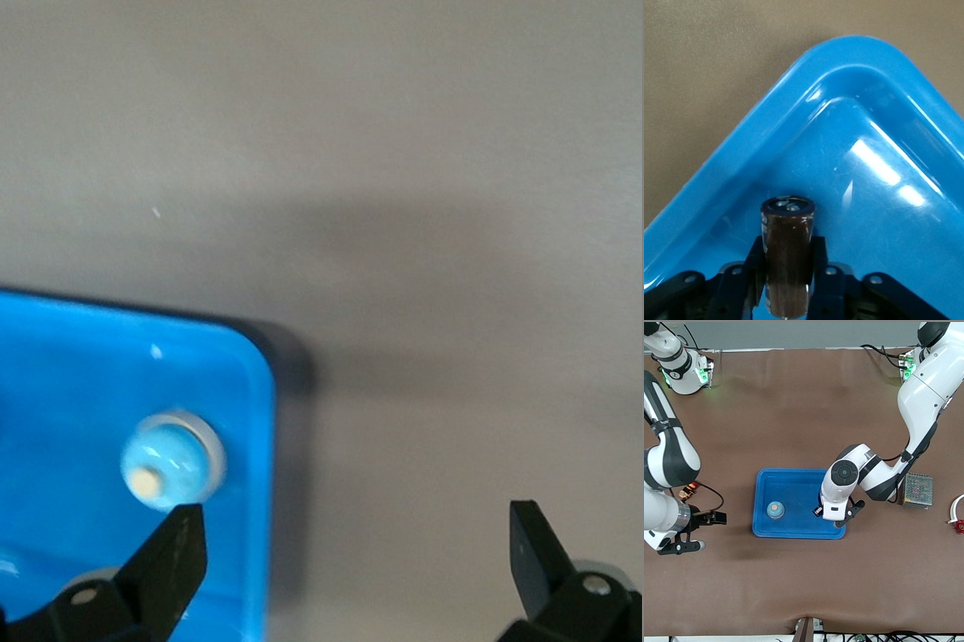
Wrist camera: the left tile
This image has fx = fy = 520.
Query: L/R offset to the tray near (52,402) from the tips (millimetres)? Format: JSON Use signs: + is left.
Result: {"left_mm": 235}
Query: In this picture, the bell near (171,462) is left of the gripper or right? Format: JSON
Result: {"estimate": "left"}
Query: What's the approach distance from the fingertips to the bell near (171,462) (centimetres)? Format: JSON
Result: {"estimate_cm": 15.7}
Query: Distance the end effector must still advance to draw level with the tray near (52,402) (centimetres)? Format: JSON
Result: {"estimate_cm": 21.3}
